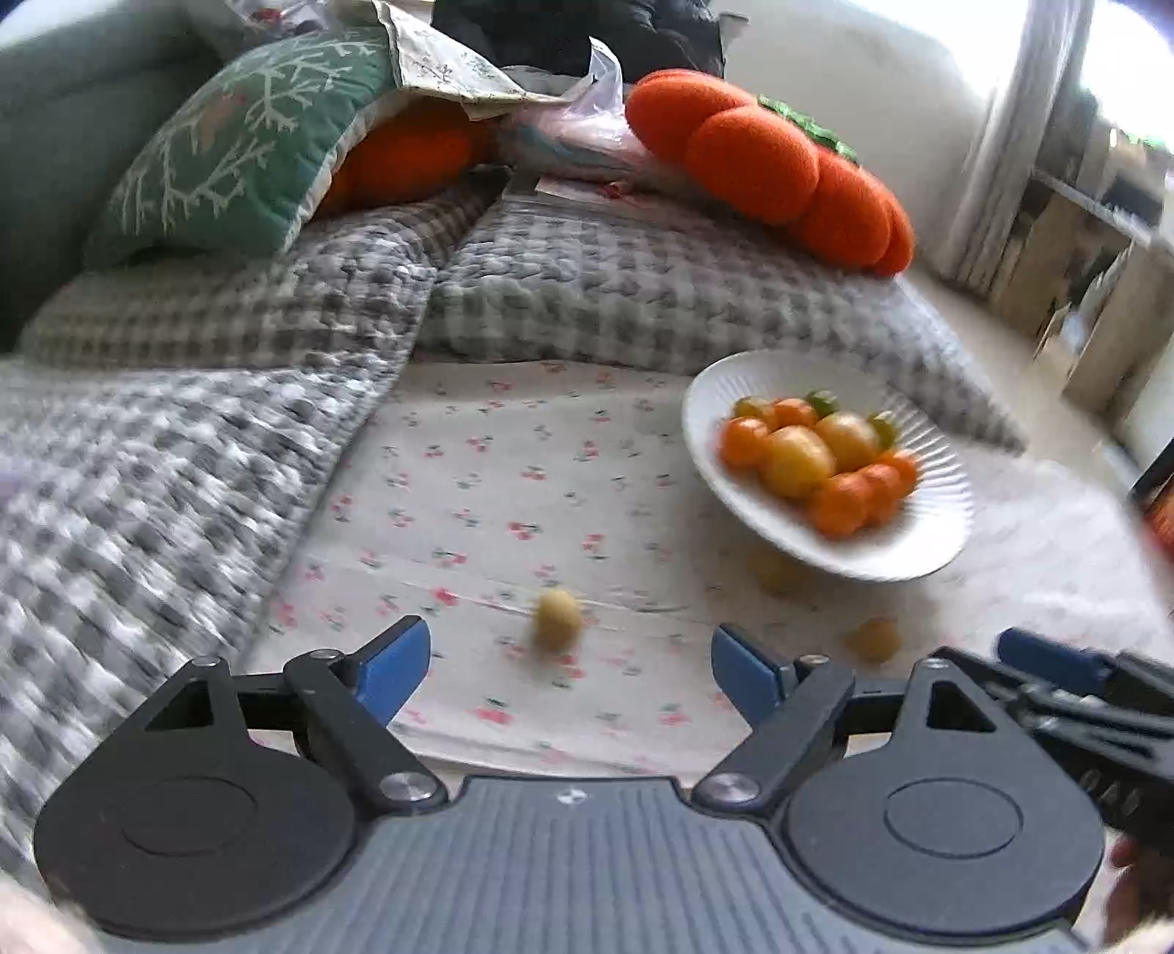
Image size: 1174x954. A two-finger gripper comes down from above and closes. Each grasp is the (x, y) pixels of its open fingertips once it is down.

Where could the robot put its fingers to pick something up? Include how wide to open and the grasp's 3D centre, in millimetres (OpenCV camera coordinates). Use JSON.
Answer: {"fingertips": [[513, 618], [601, 630]], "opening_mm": 44, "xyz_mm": [-6, 61, 269]}

